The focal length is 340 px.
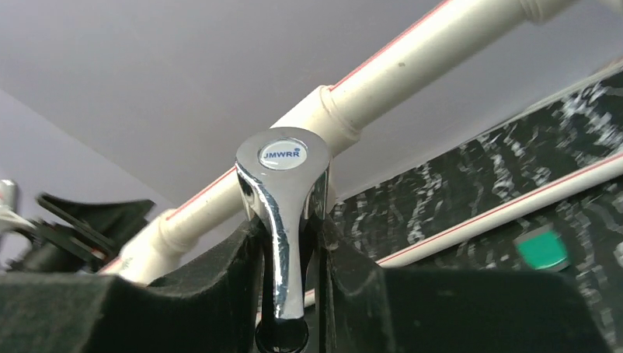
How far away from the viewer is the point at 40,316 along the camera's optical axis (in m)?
0.031

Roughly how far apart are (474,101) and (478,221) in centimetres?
23.8

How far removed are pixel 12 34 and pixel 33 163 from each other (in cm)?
26.7

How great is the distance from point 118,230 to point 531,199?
1.767 feet

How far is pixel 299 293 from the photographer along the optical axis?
120 mm

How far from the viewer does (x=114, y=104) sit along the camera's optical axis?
0.736 m

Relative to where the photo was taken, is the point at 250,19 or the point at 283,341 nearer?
the point at 283,341

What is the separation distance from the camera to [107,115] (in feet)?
2.497

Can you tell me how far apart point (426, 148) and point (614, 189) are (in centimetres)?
31.3

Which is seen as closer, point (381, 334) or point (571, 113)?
point (381, 334)

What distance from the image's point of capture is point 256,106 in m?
0.683

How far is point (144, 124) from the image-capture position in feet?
2.503

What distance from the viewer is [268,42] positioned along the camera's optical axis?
59.2 centimetres

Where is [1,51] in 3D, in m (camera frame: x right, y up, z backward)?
(-0.643, 0.259, -0.685)

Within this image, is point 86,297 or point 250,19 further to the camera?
point 250,19

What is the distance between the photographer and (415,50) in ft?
0.450

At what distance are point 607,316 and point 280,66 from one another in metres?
0.570

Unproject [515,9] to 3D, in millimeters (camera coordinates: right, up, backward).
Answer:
(72, 59, -120)

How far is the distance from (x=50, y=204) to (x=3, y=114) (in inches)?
22.56

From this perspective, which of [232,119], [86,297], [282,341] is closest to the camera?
[86,297]

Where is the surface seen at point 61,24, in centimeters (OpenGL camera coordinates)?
(-47.1, 28.6, -62.3)

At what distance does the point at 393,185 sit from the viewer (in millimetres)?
714

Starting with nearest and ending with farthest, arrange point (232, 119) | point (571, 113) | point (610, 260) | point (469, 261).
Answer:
point (610, 260), point (469, 261), point (571, 113), point (232, 119)
